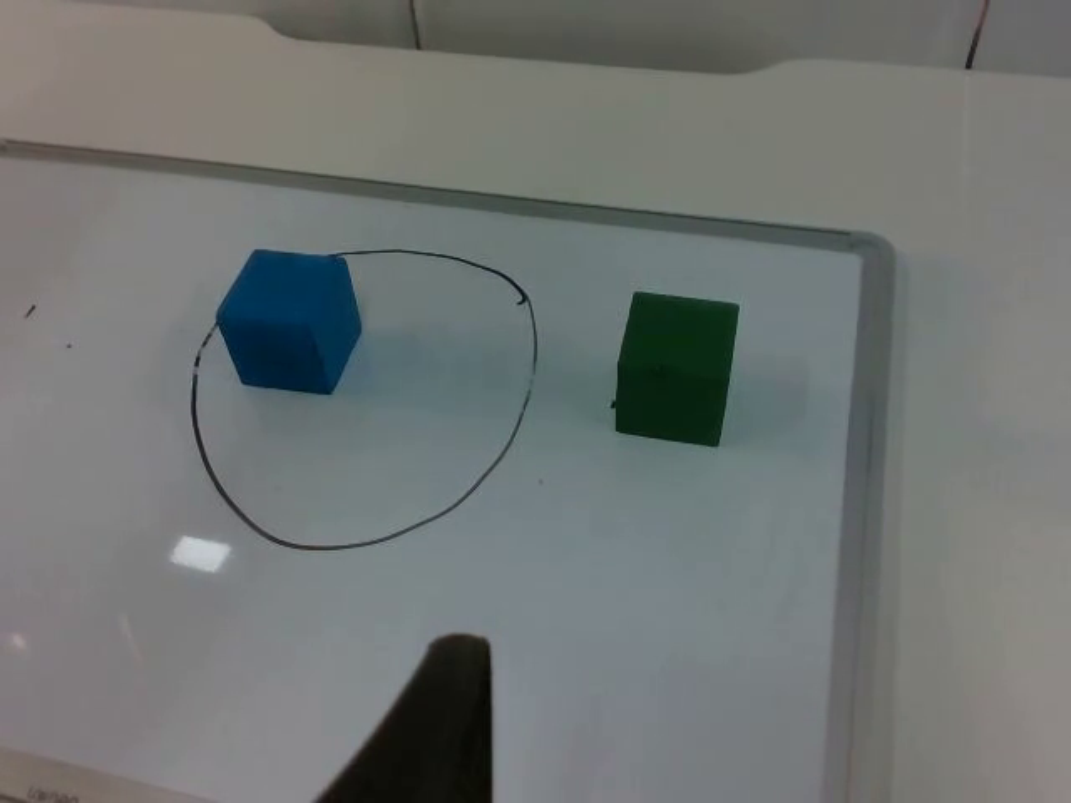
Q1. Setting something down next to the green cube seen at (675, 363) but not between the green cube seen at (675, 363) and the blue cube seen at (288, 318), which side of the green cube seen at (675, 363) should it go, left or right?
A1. right

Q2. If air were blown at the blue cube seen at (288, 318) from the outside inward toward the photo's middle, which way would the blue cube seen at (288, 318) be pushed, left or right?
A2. right

